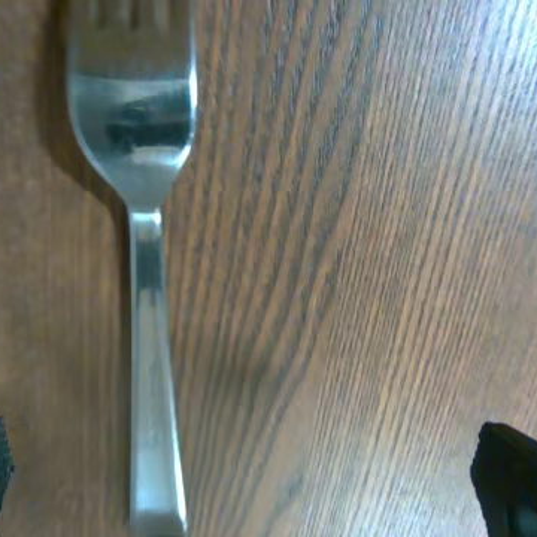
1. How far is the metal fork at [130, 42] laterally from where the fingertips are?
left 2.3 centimetres
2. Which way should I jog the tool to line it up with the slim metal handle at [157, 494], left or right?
left
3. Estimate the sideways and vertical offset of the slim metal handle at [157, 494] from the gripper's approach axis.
left 2.7 centimetres; down 6.4 centimetres
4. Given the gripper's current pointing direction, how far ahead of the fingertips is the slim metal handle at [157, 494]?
4.2 centimetres
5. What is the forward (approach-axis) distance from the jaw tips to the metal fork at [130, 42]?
4.0 centimetres
